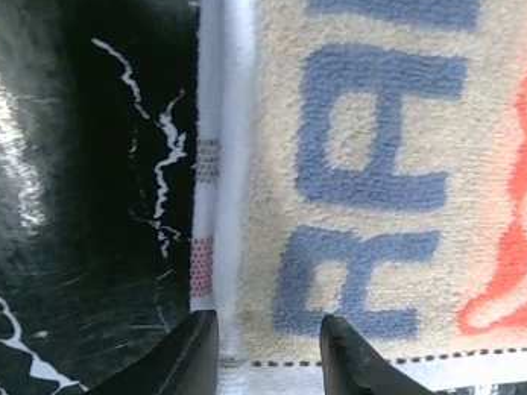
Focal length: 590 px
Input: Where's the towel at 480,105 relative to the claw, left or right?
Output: Right.
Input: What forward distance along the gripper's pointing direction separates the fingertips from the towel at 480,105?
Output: 3.7 centimeters.
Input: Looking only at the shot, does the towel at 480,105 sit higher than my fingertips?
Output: Yes.
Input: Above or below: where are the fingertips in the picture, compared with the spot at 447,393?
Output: Above.
